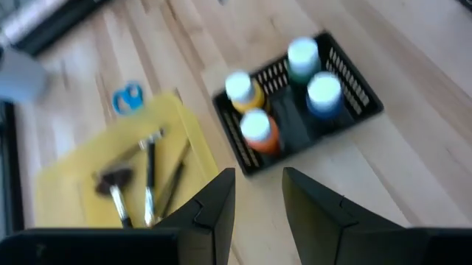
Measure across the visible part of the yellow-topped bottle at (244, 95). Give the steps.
Actual span ≈ 3.4 cm
Opposite edges: (232, 102), (260, 86)
Apparent span = √((260 − 232)² + (102 − 86)²) = 32 px
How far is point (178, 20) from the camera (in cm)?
41.7
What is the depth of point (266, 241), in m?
0.283
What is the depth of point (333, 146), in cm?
28.4
